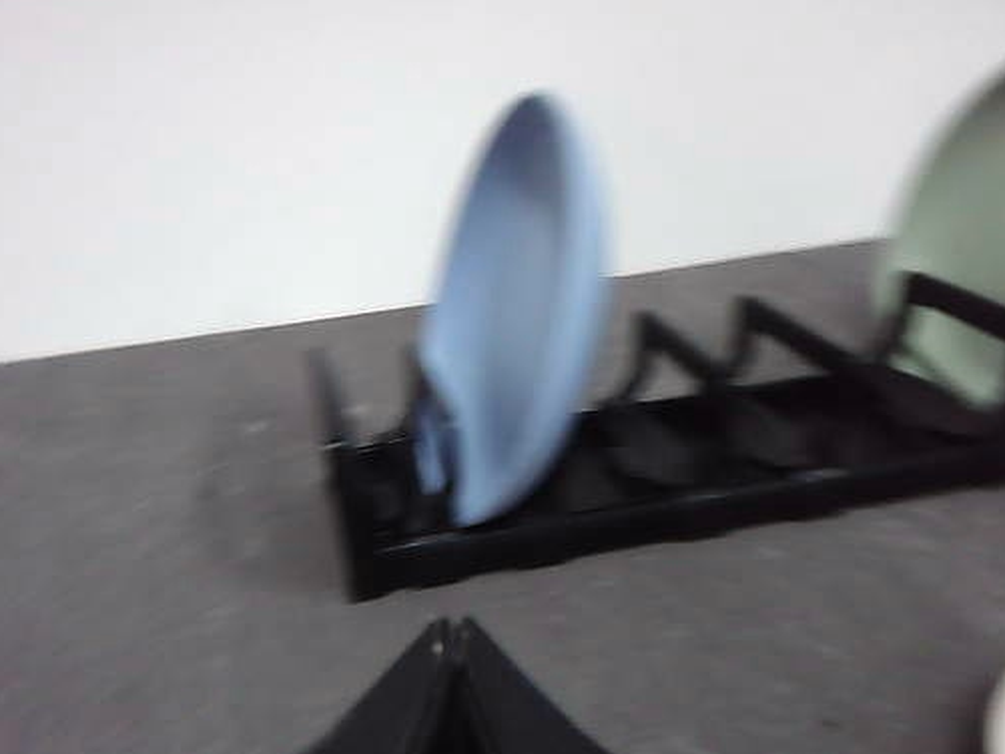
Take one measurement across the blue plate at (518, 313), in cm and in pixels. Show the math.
Physical size ~ 17.5 cm
Edge pixels: (462, 525), (565, 115)
Size in pixels = sqrt((565 - 462)**2 + (525 - 115)**2) = 423 px
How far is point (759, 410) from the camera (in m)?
0.48
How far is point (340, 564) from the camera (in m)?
0.43
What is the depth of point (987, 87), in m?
0.50
